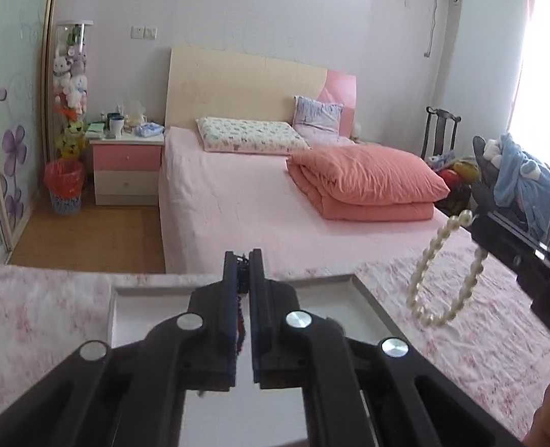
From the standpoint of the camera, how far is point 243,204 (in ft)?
4.230

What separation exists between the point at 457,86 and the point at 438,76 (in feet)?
0.955

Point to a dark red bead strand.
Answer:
(241, 322)

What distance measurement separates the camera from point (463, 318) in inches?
17.08

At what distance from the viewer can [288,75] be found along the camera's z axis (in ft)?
6.913

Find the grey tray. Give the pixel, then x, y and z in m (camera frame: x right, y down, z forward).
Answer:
[371,299], at (0.133, 0.107, 0.409)

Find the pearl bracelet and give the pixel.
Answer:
(444, 274)

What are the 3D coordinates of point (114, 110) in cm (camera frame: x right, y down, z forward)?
(-109.8, -75.8, 183.9)

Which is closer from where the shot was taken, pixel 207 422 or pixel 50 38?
pixel 207 422

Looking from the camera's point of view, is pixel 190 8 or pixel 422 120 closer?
pixel 190 8

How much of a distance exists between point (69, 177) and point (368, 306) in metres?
1.779

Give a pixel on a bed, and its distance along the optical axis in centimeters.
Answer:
(269, 203), 134.7 centimeters

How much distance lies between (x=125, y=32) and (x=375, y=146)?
1.730 meters

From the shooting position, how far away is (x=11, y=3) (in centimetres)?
78.7

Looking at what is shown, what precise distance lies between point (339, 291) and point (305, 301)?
58mm

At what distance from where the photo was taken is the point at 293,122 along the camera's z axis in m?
2.227

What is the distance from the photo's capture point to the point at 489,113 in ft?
7.316

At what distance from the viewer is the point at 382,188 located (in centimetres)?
129.1

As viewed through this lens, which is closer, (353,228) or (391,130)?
(353,228)

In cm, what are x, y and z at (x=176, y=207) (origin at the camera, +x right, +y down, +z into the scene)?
(-40.9, -6.3, 125.0)

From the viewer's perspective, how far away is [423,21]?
7.626 ft
